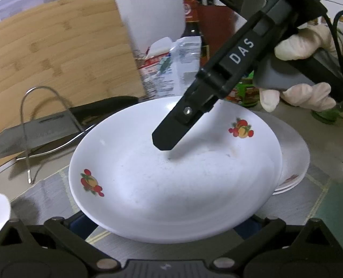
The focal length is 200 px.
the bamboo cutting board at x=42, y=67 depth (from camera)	285 millimeters
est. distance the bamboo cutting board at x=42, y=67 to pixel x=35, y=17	114 millimeters
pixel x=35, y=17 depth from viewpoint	258 millimeters
